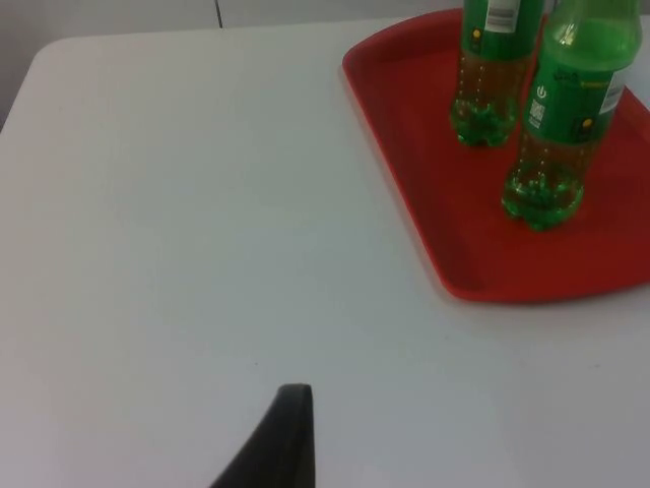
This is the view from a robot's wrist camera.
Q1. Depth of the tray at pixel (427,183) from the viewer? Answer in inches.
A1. 22.0 inches

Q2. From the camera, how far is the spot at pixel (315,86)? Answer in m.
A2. 0.659 metres

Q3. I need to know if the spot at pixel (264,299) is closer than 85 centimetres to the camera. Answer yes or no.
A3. Yes

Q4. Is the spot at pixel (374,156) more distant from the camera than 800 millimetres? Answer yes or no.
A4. No

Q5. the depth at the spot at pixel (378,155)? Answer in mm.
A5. 586 millimetres

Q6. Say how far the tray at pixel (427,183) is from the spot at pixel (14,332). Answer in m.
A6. 0.356 metres

